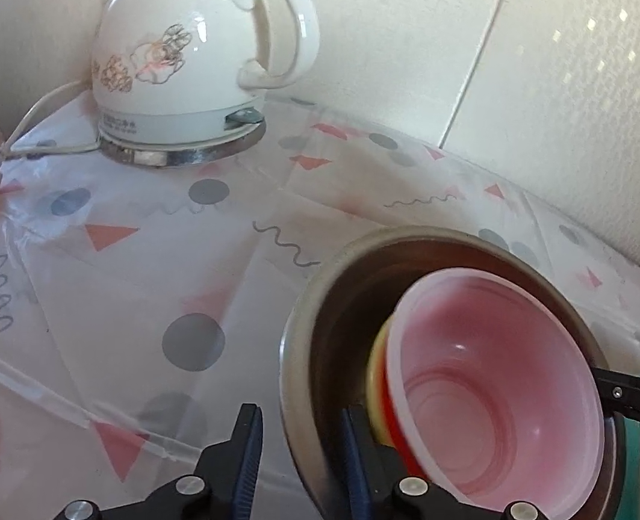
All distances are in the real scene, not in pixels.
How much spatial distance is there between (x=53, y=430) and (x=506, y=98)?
0.458 meters

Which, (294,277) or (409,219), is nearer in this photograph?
(294,277)

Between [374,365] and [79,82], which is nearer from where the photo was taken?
[374,365]

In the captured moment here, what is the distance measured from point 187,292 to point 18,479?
0.124 metres

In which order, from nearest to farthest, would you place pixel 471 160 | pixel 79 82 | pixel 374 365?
pixel 374 365 → pixel 79 82 → pixel 471 160

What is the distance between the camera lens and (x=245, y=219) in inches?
8.97

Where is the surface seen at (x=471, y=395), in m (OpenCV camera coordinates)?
(0.076, 0.064, 0.164)

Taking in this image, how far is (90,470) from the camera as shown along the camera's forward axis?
0.107 metres

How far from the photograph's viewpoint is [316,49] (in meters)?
0.212

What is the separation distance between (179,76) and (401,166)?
206 mm

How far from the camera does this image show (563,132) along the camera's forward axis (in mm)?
344

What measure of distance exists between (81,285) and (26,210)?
98 mm

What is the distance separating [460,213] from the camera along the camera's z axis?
0.299 meters

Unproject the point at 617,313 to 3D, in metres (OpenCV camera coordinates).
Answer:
(0.292, 0.037, 0.274)

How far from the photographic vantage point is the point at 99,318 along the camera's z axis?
157 mm

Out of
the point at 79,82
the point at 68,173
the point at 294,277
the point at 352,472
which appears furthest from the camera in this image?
the point at 79,82

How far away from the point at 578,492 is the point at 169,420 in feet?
0.565

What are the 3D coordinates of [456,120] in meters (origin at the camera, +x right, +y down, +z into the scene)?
(0.149, -0.158, 0.369)

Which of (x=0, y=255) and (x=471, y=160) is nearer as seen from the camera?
(x=0, y=255)

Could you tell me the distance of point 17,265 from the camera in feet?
0.543

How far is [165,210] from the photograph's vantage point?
0.724 ft

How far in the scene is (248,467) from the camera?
80 mm

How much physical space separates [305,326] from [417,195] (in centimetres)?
20.9
